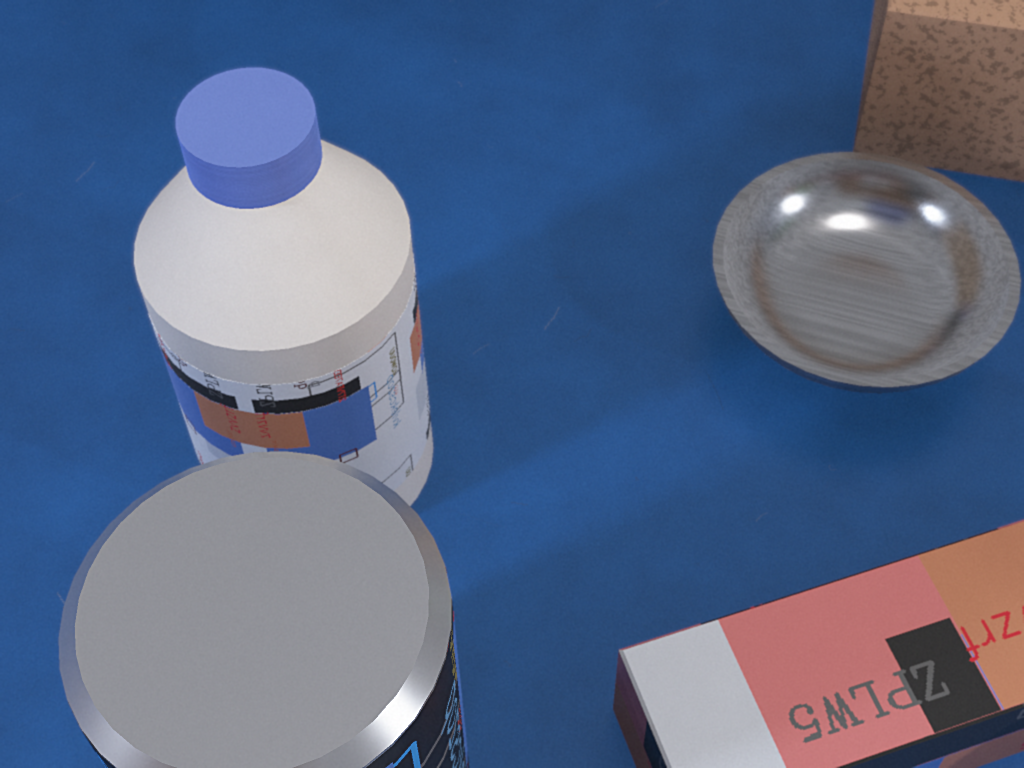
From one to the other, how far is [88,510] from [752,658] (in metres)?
0.19

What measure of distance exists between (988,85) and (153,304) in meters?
0.26

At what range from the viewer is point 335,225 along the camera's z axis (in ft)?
1.11

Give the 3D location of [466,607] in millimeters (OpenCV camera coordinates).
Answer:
(-12, 60, 405)

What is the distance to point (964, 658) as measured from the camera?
0.35 meters

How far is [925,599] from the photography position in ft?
1.19

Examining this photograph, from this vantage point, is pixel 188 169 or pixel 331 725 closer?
pixel 331 725

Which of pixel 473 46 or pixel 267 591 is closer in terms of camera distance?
pixel 267 591

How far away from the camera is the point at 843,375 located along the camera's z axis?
419 mm

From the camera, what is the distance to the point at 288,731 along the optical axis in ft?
0.88

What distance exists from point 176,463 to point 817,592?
18.4 centimetres

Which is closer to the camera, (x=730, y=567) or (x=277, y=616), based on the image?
(x=277, y=616)

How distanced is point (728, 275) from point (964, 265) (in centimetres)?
7.3

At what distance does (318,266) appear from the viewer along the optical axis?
337mm

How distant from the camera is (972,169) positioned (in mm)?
489

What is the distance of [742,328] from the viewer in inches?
16.96

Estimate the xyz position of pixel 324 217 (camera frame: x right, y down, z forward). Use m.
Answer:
(-0.042, -0.037, 0.337)

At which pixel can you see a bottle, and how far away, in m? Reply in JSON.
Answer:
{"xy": [285, 287], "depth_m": 0.336}
